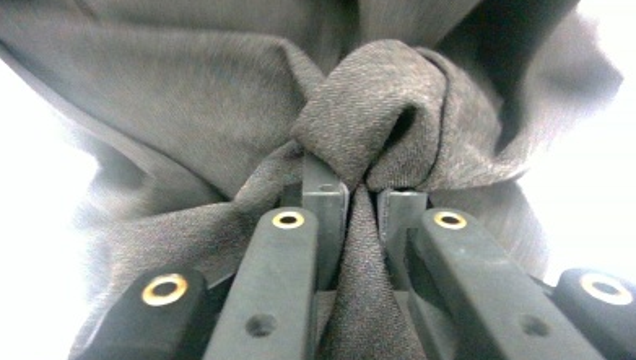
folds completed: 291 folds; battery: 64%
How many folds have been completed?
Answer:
291 folds
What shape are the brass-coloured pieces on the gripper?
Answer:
Round, like rings
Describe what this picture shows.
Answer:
A close-up from a robot gripper shows its two dark grey jaws at a bunched-up piece of grey fabric against a bright white background.
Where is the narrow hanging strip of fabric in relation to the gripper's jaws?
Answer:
The narrow strip of fabric is between the two jaws.
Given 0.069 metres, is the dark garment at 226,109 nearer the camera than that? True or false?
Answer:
False.
